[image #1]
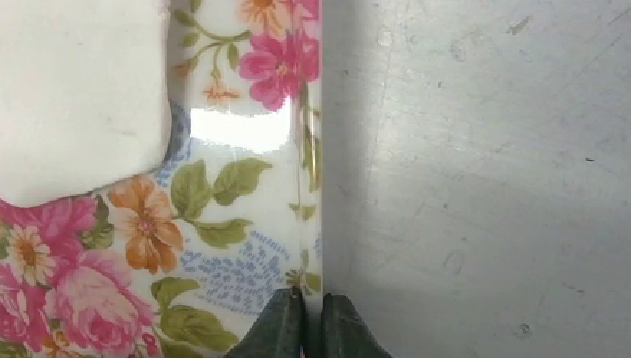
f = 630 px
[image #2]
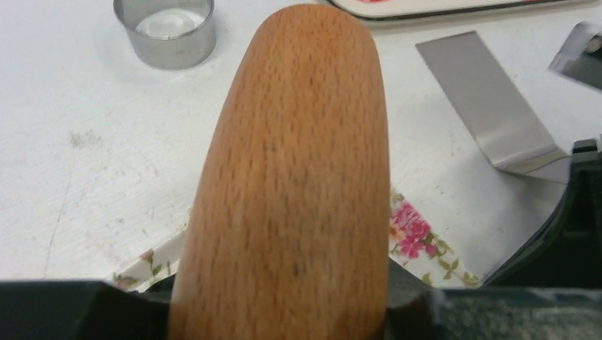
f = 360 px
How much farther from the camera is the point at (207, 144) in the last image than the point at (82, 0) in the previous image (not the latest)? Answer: 12.4 centimetres
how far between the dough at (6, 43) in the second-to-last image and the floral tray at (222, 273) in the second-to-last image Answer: 7.5 centimetres
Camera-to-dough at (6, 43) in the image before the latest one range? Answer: 15.2 centimetres
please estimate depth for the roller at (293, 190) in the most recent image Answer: 5.6 centimetres
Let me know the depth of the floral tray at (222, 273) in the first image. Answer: 15.5 centimetres
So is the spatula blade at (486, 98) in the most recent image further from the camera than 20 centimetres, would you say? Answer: yes
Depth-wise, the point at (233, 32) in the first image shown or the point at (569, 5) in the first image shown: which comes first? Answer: the point at (569, 5) in the first image shown
